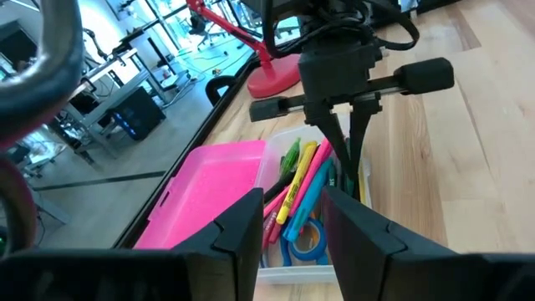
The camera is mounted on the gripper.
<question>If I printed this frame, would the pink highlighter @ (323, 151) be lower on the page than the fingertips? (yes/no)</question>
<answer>no</answer>
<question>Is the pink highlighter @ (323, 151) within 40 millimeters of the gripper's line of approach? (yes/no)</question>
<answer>no</answer>
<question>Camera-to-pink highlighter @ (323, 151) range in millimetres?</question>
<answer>334 millimeters</answer>
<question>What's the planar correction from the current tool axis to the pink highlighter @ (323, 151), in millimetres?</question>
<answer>right 56 millimeters, down 56 millimeters</answer>
